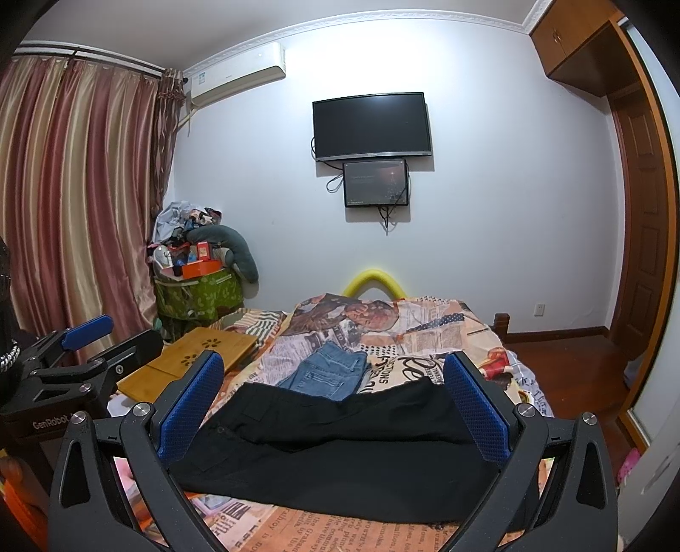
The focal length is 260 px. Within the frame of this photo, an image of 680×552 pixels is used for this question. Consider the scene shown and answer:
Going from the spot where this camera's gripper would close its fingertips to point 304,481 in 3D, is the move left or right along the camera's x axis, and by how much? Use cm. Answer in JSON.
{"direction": "left", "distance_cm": 4.2}

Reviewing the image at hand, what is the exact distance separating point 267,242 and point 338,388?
1394mm

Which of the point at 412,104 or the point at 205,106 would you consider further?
the point at 205,106

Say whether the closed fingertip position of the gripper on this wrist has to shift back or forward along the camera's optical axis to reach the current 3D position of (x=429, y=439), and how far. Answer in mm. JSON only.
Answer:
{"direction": "forward", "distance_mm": 245}

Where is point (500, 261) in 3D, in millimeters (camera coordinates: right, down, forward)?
(1104, -132, 1473)

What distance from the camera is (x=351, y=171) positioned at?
1.493 m

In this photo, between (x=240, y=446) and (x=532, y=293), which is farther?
(x=532, y=293)

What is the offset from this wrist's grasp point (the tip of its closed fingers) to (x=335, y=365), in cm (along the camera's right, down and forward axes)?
(1.1, 20.4, 60.1)

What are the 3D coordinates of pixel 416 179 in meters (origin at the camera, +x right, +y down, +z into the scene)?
(0.523, -0.628, 1.478)

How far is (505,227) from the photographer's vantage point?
1.406m

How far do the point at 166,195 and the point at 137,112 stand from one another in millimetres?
807

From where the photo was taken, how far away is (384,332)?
86.6 centimetres

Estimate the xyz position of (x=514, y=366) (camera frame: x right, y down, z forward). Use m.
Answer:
(0.502, 0.234, 0.571)

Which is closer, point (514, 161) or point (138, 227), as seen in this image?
point (514, 161)

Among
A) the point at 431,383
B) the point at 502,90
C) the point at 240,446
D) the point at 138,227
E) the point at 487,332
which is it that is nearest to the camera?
the point at 240,446

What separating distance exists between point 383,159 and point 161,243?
169.0cm

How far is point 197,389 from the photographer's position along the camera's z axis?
0.087m

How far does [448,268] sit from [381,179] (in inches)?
27.69

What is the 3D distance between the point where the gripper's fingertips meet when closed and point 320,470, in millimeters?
336

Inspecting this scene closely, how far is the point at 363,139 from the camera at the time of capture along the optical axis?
1.416m

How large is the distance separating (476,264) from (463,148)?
0.748 meters

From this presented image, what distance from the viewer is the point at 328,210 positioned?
5.484 feet

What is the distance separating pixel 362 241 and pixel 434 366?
3.835 ft

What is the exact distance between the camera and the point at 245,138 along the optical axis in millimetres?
1663

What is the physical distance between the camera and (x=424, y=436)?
1.235ft

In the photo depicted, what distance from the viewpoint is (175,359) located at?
0.803 meters

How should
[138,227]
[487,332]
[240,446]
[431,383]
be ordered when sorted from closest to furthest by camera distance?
[240,446], [431,383], [487,332], [138,227]
